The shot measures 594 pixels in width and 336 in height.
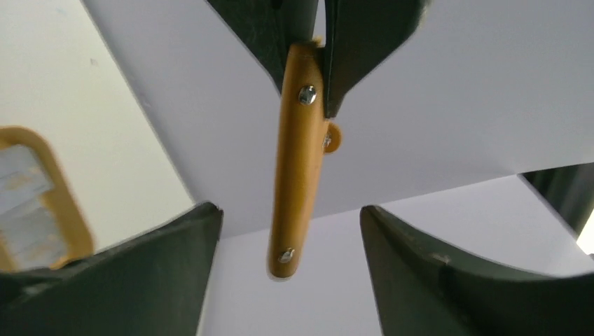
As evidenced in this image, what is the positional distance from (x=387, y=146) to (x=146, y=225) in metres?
0.598

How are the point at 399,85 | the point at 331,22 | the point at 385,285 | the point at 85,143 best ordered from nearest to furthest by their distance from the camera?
the point at 331,22
the point at 385,285
the point at 85,143
the point at 399,85

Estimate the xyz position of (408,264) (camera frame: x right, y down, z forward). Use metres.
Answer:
(0.035, 0.030, 0.092)

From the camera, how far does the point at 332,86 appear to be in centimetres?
10.7

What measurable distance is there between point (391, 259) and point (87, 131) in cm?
54.1

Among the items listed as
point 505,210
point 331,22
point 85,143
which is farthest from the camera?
point 505,210

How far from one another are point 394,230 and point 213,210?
0.084m

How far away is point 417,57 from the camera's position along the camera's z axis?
2.178 ft

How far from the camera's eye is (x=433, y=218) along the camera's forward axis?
32.76 inches

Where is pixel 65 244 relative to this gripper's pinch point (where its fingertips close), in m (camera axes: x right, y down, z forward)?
(-0.293, 0.082, 0.236)

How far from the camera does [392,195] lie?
0.898 meters

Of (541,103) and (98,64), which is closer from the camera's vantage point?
(98,64)

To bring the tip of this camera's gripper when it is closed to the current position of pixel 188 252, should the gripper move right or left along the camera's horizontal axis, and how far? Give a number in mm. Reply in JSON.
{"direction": "left", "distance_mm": 36}

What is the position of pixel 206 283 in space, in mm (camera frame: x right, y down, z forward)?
(-40, 53, 135)

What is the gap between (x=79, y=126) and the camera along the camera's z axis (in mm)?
473

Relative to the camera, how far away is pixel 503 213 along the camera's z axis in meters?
0.792

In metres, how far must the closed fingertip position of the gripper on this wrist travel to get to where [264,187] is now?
0.719

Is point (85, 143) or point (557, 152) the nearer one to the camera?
point (85, 143)

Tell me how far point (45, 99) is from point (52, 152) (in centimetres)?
11.8

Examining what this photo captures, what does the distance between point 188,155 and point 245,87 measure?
243 mm

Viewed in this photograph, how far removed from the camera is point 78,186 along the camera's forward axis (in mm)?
441

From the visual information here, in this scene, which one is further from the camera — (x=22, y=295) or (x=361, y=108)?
(x=361, y=108)

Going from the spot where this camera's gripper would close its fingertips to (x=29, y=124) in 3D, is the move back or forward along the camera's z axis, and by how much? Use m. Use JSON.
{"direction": "forward", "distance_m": 0.237}

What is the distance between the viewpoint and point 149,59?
0.636 metres

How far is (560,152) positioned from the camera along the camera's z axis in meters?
0.851

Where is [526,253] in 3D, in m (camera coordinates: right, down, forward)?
(0.537, 0.202, 0.692)

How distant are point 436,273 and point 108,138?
59.3cm
